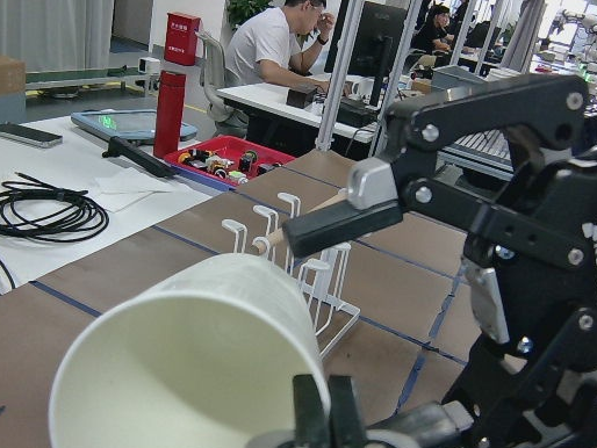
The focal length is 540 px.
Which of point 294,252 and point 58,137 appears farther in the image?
point 58,137

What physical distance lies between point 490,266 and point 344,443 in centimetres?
9.2

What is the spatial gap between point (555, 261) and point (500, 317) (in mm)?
27

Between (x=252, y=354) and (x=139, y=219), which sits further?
(x=139, y=219)

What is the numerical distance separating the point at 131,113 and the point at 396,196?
1.528 metres

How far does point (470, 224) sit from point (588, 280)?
2.06 inches

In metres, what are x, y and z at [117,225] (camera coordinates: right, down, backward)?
(-0.346, 0.003, -1.028)

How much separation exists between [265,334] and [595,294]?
4.85 inches

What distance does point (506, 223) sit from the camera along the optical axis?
0.585 feet

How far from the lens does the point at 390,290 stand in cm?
87.2

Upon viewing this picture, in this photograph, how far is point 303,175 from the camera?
1273 mm

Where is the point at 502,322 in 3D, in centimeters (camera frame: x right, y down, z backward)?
(7.2, 3.5, -19.3)

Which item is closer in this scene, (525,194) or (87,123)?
(525,194)

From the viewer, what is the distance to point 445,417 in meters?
0.211

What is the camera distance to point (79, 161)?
4.138ft

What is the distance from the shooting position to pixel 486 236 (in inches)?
7.04

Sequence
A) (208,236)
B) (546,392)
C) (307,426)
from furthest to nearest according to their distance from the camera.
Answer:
(208,236), (546,392), (307,426)

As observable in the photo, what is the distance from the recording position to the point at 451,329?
2.642 ft

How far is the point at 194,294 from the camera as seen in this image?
0.155 m

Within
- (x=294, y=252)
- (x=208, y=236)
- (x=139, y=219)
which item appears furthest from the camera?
(x=139, y=219)

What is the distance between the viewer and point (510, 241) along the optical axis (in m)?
0.180

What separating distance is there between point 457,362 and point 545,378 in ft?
1.866

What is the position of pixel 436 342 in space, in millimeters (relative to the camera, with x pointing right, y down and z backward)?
(194, 168, -766)
